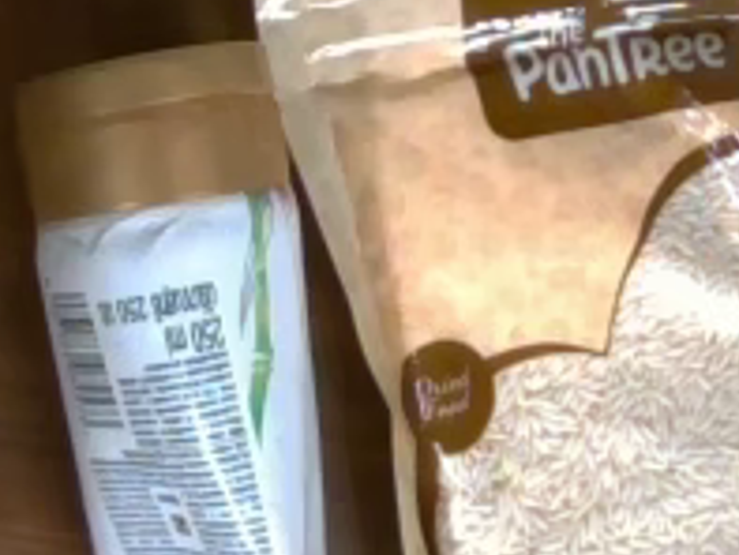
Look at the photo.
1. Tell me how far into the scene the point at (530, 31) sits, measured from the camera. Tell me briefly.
265 millimeters, roughly.
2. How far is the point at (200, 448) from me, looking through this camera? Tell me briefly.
About 218 millimeters.
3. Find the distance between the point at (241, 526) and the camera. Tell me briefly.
The camera is 219 millimeters from the point at (241, 526).
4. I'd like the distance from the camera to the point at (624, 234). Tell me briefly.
269 millimeters or so.
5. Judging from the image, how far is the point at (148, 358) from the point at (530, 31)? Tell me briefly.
112 millimeters or so.
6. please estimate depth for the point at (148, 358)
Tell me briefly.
Roughly 216 millimeters from the viewpoint.
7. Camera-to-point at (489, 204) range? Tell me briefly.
The camera is 262 millimeters from the point at (489, 204).
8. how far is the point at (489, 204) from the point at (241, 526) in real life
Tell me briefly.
87 millimeters or so.
